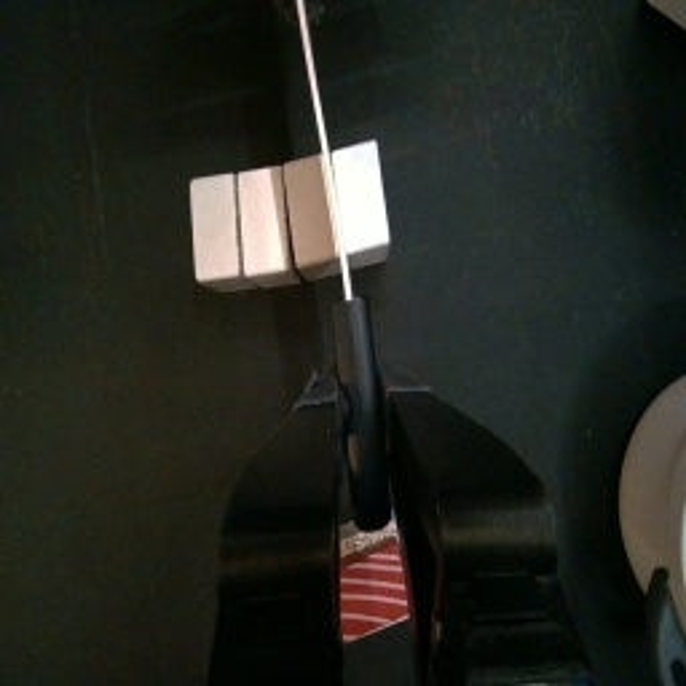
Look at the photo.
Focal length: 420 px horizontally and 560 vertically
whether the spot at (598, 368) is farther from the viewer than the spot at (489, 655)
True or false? True.
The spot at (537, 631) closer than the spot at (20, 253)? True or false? True.
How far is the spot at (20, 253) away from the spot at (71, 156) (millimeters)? 49
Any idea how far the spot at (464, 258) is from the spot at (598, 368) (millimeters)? 82
